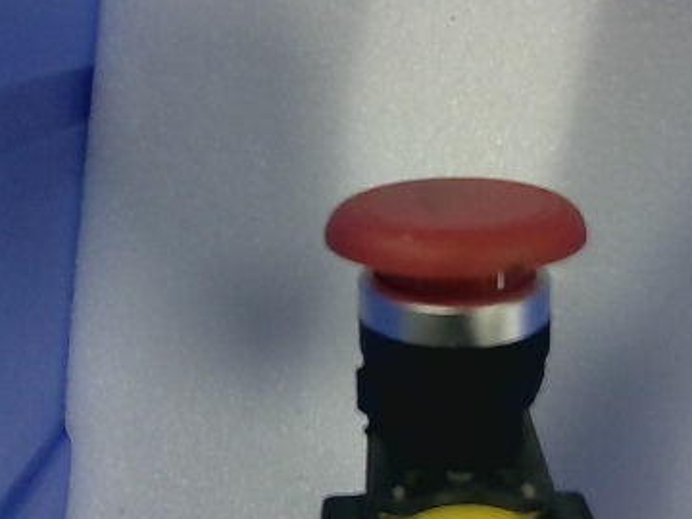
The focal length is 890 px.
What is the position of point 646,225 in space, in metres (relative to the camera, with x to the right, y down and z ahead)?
(0.071, -0.008, 0.205)

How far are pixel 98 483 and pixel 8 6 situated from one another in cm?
12.4

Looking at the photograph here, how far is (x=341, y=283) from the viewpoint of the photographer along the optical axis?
21.1 centimetres

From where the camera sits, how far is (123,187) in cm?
20.5

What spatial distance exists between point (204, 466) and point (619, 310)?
0.358ft

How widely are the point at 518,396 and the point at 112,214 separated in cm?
11.3

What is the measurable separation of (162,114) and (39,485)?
89 millimetres

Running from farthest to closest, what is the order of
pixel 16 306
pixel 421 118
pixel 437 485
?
pixel 421 118 > pixel 16 306 > pixel 437 485

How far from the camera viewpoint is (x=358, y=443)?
22.4 centimetres

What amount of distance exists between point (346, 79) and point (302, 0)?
0.019 metres

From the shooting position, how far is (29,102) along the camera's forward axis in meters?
0.167

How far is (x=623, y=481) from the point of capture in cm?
22.4

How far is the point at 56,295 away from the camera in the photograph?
20.0 cm

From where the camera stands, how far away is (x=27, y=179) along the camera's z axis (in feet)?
0.569

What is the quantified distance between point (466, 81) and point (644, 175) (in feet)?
0.155

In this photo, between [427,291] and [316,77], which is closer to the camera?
[427,291]

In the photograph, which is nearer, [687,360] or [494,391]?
[494,391]

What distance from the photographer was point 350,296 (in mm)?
212

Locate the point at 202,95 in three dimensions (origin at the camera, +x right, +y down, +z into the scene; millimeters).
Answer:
(-32, -37, 198)

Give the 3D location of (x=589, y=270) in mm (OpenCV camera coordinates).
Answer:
(58, 3, 209)

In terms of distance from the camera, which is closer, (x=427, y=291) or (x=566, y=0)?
(x=427, y=291)

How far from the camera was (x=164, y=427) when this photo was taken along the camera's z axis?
0.223m

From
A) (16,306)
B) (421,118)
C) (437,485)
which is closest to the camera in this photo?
(437,485)
